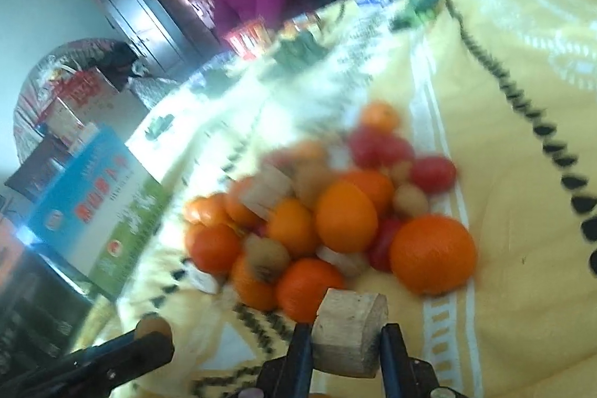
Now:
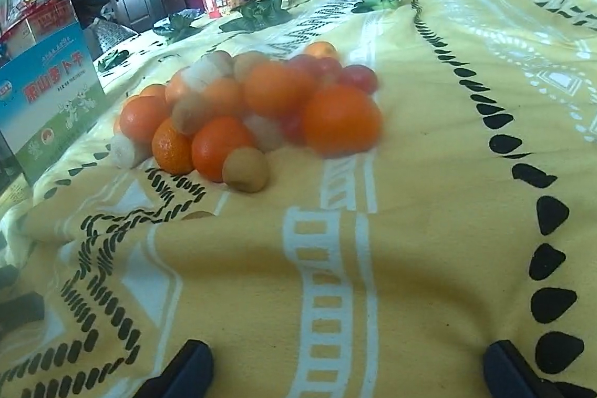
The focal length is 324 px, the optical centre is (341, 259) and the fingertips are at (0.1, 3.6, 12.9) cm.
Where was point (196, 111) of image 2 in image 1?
[272, 262]
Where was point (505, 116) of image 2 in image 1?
out of view
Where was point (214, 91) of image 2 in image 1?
[283, 223]
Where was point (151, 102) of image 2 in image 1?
[217, 234]
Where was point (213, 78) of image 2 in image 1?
[277, 200]
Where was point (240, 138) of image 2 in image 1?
[325, 283]
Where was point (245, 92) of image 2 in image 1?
[318, 225]
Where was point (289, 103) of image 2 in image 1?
[371, 236]
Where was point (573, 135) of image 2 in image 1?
out of view
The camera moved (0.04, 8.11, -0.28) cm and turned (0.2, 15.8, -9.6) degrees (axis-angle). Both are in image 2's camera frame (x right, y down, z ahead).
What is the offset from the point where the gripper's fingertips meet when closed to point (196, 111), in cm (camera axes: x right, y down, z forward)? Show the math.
Same point in image 1: (272, 262)
Lens distortion: too large to triangulate
Depth ≈ 16.6 cm
Right of the camera ≈ -8.8 cm
Down from the camera ≈ -8.9 cm
From the fingertips = (right, down, depth) − fingertips = (-8.8, -8.9, 16.6) − (0.1, 3.6, 12.9) = (-8.9, -12.5, 3.7) cm
Is that point where the fingertips would close? no
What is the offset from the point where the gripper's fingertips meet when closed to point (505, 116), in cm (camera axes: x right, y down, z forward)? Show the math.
Same point in image 1: out of view, so can't triangulate
Depth ≈ 15.6 cm
Right of the camera ≈ 9.4 cm
Down from the camera ≈ -8.2 cm
From the fingertips = (right, down, depth) − fingertips = (9.4, -8.2, 15.6) − (0.1, 3.6, 12.9) = (9.3, -11.8, 2.7) cm
Is that point where the fingertips would close? no
